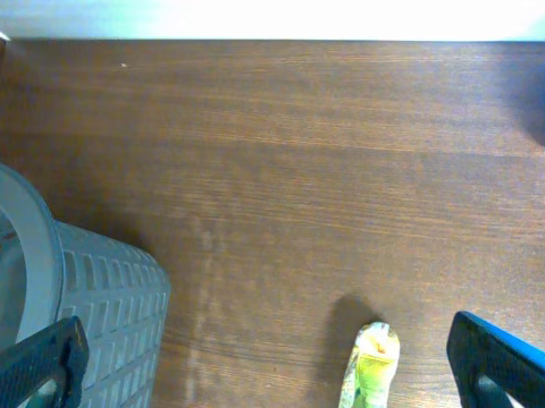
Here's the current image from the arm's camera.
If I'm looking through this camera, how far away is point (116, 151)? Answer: Depth: 52.0 centimetres.
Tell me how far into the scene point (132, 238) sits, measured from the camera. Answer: About 49.1 centimetres.
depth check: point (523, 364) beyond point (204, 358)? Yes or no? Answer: No
